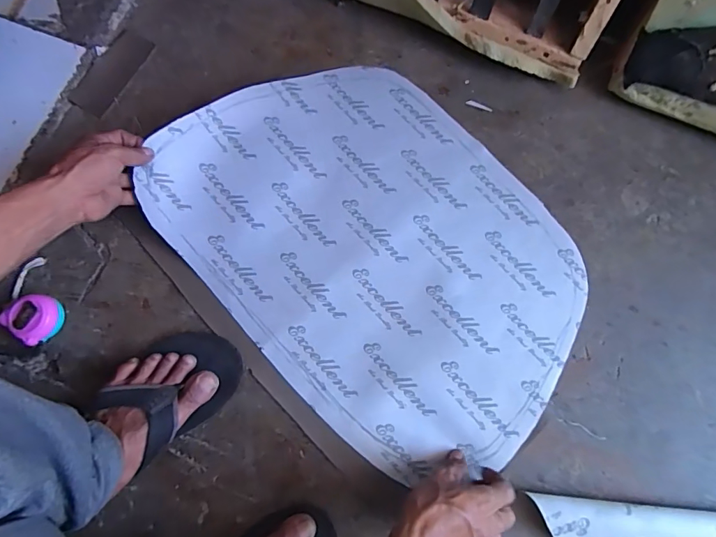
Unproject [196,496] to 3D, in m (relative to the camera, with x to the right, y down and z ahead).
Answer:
(-0.192, 0.271, 0.525)

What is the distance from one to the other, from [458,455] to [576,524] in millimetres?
142

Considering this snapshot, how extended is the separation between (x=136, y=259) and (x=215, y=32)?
1.176 feet

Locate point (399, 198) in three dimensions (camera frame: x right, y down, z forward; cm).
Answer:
(5.8, -9.6, 59.2)

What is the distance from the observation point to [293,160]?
60.3cm

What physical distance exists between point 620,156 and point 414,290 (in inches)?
13.62

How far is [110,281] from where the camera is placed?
23.25 inches

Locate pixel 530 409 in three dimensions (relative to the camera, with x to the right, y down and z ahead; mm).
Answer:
(206, 168, 512)

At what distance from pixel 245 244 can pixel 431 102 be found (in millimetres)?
330

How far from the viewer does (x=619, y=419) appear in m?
0.524

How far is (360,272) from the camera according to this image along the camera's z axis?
57.1 cm

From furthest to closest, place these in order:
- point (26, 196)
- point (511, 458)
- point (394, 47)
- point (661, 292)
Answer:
point (394, 47) → point (661, 292) → point (511, 458) → point (26, 196)

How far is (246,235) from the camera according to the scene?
1.926ft

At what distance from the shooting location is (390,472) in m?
0.514

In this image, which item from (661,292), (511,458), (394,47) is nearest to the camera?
(511,458)

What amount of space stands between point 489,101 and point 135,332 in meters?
0.575

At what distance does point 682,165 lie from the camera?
58.8 cm

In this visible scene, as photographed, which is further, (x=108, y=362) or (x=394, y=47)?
(x=394, y=47)

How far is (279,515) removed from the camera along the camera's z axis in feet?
1.663

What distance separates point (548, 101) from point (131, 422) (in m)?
0.676

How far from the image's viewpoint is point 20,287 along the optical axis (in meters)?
0.593

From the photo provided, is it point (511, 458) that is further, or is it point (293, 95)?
point (293, 95)
